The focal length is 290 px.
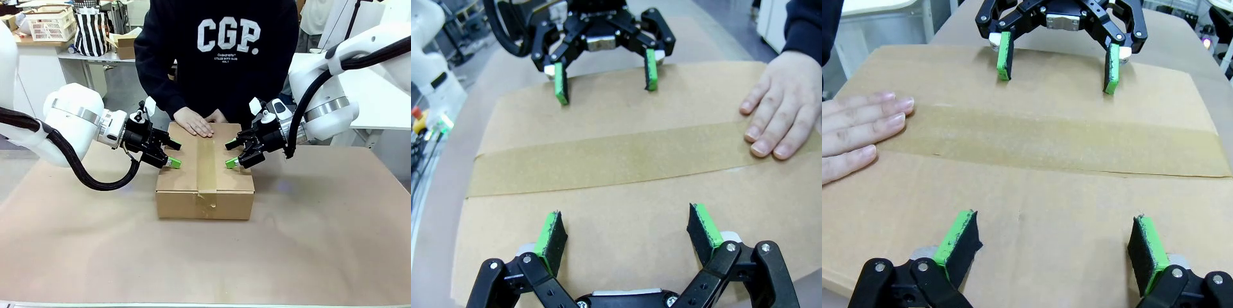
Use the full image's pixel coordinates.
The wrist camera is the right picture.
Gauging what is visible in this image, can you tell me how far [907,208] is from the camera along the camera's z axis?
150 millimetres

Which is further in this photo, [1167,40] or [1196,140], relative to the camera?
[1167,40]

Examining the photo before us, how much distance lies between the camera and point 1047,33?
0.53 metres

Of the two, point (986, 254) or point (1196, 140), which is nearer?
point (986, 254)

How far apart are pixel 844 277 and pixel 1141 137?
0.21 metres

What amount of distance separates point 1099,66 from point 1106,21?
44 mm

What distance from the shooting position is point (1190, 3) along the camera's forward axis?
1237 mm

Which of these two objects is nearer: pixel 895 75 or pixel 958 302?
pixel 958 302

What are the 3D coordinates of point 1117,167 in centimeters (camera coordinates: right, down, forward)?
(5.9, 0.9, 18.1)

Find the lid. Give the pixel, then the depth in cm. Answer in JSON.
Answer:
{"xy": [1042, 184], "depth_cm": 17.2}

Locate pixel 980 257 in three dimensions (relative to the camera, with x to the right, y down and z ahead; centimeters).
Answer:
(-2.3, 5.0, 13.1)

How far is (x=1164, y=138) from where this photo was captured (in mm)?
198

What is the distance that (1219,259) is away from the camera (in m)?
0.12

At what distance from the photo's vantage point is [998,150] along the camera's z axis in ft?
0.62

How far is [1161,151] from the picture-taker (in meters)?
0.19

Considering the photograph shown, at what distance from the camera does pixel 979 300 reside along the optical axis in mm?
117

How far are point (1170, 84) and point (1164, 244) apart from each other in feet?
0.57
